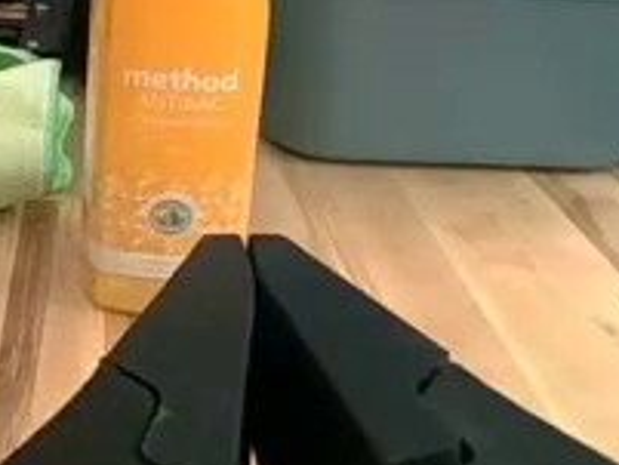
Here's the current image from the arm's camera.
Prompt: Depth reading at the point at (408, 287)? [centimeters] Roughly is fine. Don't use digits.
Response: fifty-one centimetres

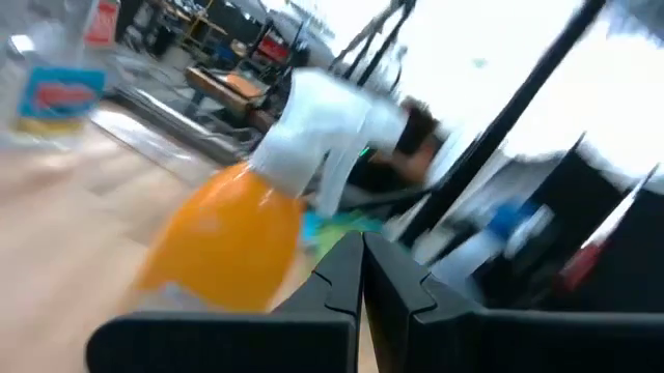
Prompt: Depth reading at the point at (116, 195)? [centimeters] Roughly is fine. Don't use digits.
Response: forty-two centimetres

